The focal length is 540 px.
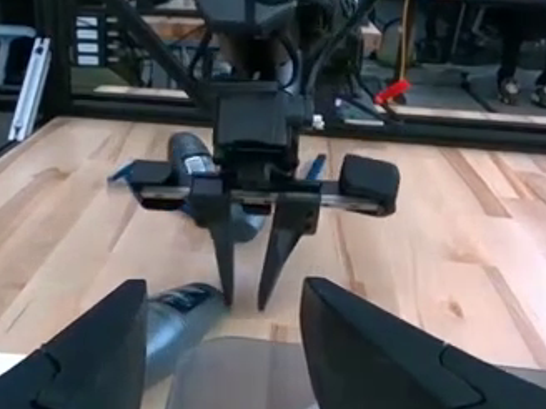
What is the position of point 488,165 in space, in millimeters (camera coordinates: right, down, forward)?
(249, -46, 686)

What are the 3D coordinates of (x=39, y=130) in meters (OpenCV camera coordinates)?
(-0.305, -0.098, 0.670)

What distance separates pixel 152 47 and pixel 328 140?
25.7 cm

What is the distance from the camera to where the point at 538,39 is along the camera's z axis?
4.281 metres

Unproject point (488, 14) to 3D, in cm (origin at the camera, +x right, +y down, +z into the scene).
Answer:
(151.2, -136.3, 419.0)

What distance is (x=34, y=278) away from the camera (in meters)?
0.378

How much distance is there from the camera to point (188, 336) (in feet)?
1.065

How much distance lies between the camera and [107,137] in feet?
2.180

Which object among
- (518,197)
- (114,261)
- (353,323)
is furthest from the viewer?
(518,197)

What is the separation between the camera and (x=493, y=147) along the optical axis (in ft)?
2.434

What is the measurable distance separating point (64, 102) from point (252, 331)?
514mm

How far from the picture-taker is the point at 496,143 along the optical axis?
2.438 feet

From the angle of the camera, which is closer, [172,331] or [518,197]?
[172,331]

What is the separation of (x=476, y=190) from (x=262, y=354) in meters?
0.457

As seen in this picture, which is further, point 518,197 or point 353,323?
point 518,197

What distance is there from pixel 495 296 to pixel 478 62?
4.349 m

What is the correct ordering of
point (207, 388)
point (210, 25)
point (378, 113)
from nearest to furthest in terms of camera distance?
point (207, 388)
point (210, 25)
point (378, 113)

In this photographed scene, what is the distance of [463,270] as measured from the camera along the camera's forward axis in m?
0.456

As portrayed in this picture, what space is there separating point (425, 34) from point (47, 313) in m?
4.265

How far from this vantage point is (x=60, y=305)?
353mm

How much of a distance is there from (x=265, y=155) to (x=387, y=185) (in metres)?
0.079

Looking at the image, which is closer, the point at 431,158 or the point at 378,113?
the point at 431,158

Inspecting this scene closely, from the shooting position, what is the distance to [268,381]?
21.9 cm
